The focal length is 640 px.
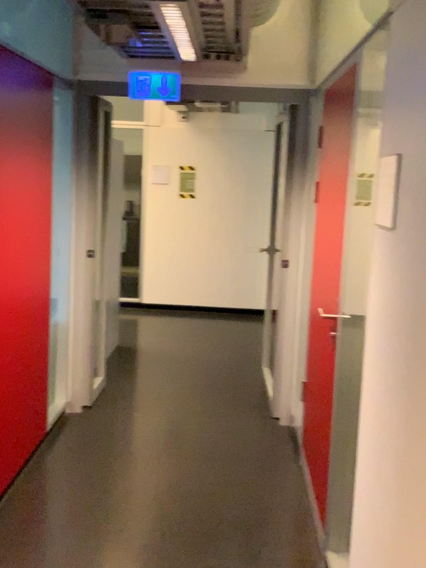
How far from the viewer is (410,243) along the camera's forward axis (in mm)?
1652

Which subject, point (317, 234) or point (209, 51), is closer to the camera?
point (209, 51)

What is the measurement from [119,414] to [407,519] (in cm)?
299

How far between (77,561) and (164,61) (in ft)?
8.78

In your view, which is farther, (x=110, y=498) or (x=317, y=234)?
(x=317, y=234)

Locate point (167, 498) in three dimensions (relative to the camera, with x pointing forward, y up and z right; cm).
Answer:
(326, -106, -23)

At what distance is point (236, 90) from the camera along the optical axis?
4.00 meters

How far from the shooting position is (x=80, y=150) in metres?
4.00

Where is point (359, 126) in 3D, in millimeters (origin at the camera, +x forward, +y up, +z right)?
(2489, 615, 573)

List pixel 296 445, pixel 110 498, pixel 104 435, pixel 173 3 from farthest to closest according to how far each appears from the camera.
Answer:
1. pixel 104 435
2. pixel 296 445
3. pixel 110 498
4. pixel 173 3

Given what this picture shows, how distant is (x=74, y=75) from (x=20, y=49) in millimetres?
475

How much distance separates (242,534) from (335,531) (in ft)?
1.54

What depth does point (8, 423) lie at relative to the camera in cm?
312

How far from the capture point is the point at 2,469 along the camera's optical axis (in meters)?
3.07

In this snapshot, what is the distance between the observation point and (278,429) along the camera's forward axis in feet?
13.6

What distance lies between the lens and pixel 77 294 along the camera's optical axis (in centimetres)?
410

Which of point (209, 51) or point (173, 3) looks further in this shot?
point (209, 51)

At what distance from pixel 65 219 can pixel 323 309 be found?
160cm

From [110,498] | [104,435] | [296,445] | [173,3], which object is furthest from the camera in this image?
[104,435]

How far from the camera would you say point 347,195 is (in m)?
2.56

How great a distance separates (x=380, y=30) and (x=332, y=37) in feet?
5.09

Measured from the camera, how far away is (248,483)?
3.44 metres

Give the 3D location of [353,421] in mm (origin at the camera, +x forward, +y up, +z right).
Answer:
(2614, -543, 560)
